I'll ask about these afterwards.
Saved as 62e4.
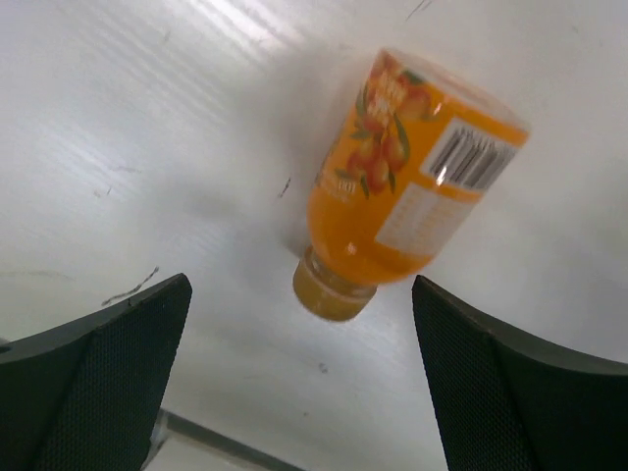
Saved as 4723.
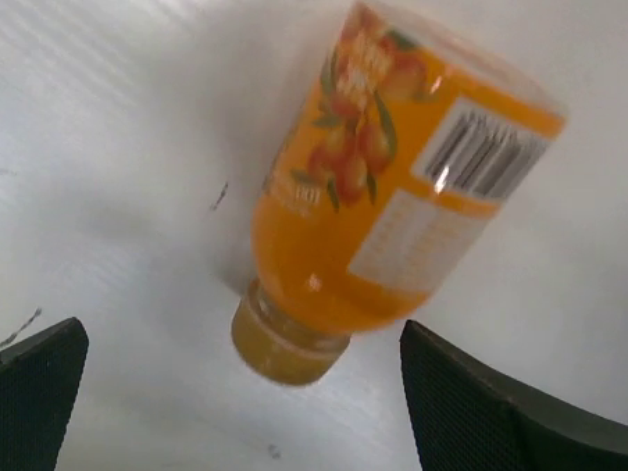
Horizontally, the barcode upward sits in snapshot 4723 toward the right.
